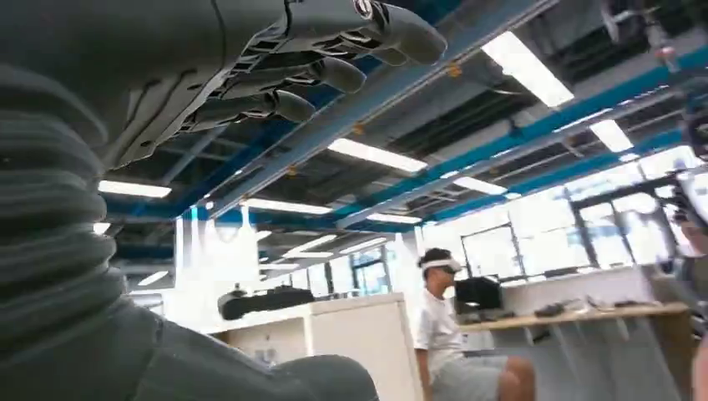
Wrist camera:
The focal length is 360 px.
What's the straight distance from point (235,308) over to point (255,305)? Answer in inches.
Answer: 1.7in
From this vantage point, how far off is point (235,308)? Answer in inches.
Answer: 26.3in
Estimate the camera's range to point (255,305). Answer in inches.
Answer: 25.9in
